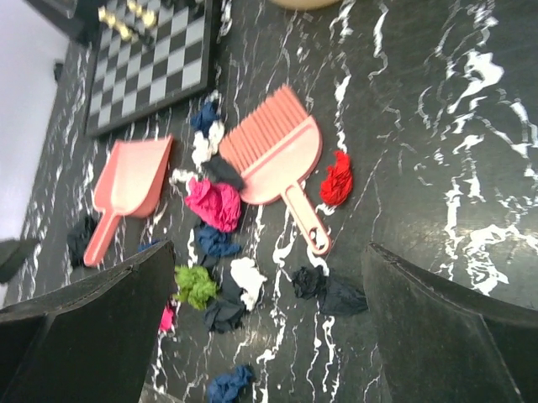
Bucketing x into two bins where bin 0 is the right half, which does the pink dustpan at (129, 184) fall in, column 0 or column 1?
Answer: Column 1
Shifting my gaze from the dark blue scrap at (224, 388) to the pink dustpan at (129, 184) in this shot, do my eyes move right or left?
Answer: Left
